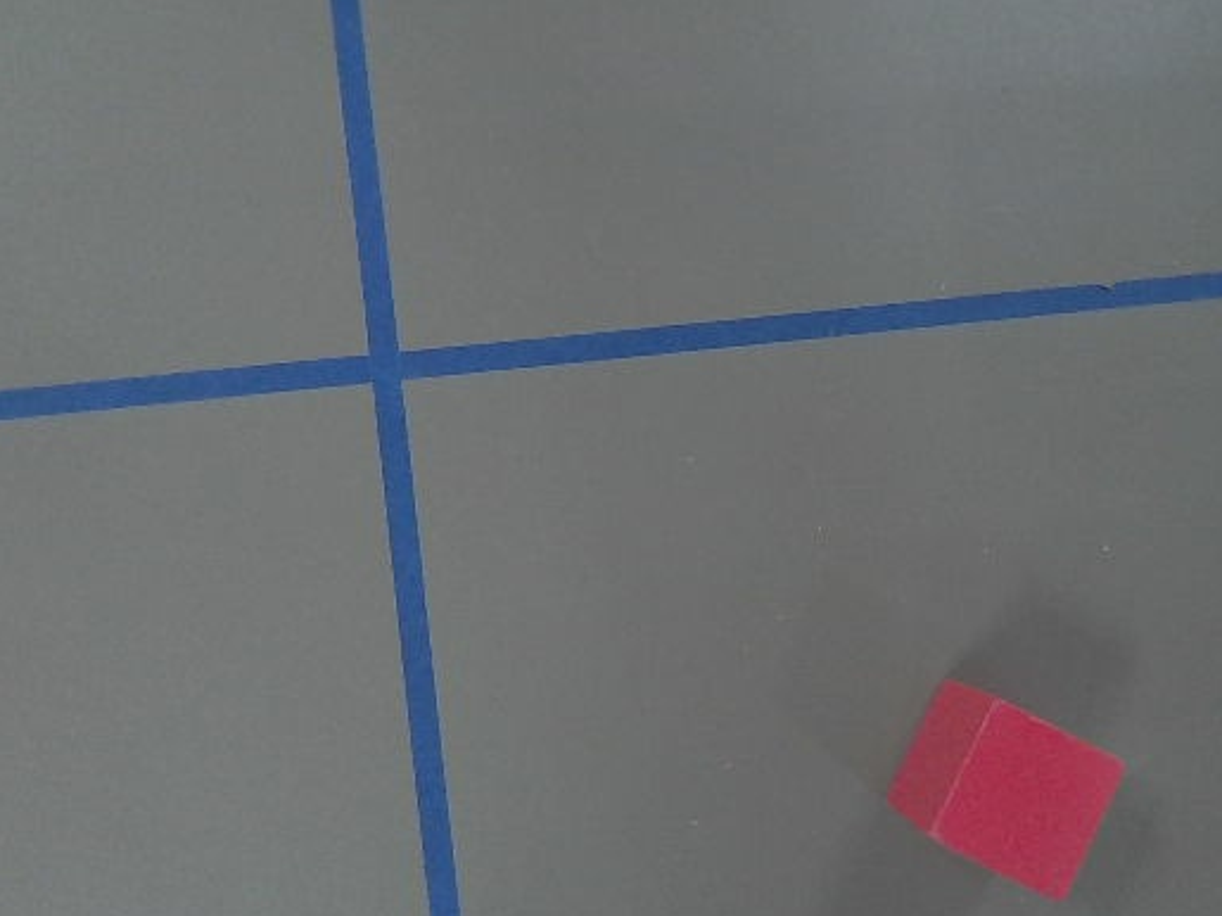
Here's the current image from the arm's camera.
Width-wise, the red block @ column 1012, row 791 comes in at 6.5 centimeters.
